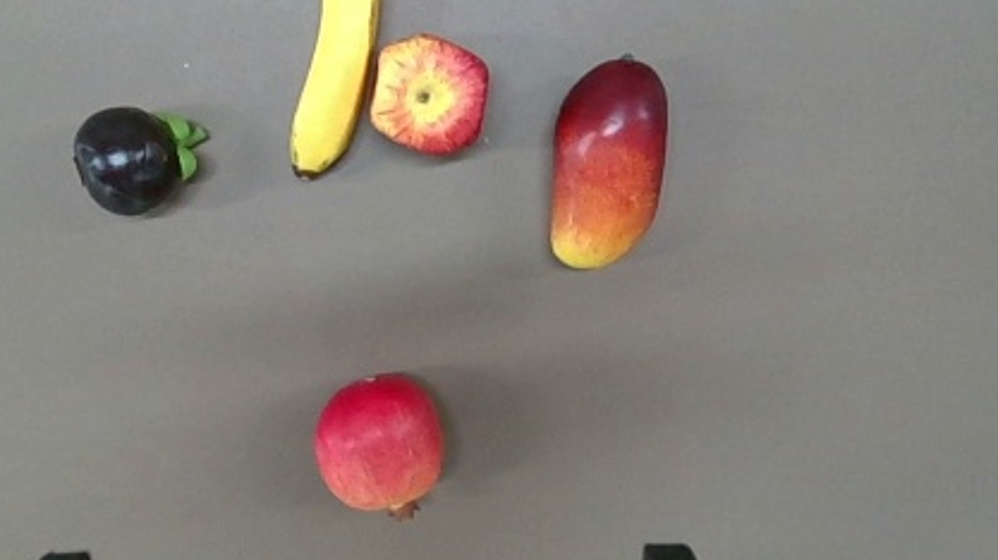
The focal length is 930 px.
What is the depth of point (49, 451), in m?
0.60
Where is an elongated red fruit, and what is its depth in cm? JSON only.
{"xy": [609, 135], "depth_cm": 50.9}
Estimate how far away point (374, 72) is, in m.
0.56
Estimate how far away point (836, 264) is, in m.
0.57
